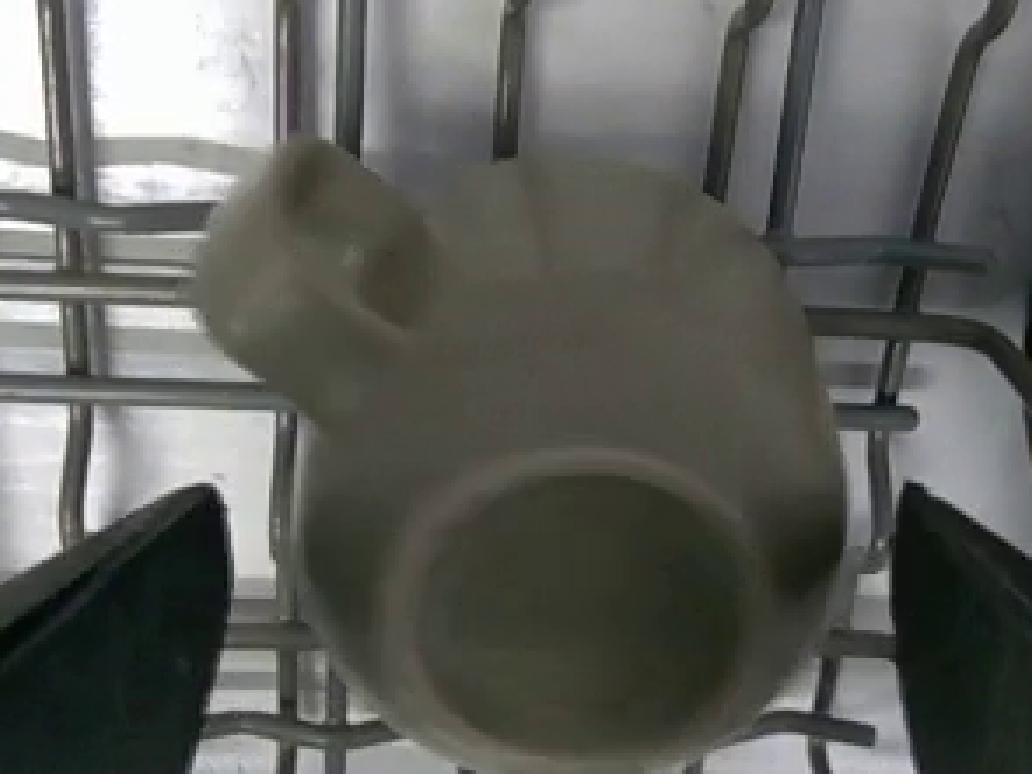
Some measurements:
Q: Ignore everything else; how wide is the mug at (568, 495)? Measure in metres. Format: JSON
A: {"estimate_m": 0.060}
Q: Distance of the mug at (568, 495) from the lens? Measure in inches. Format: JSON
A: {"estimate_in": 5.2}
